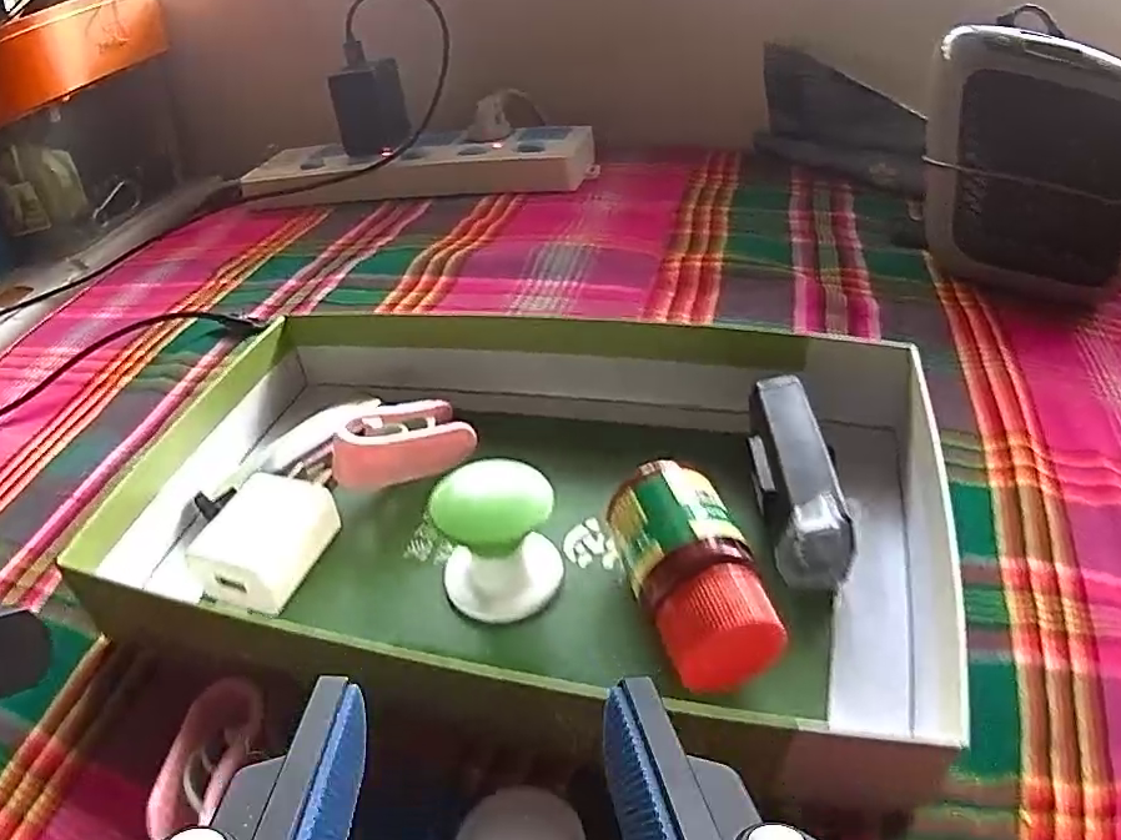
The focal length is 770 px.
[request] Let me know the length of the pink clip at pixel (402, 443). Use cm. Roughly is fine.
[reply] Roughly 5 centimetres.
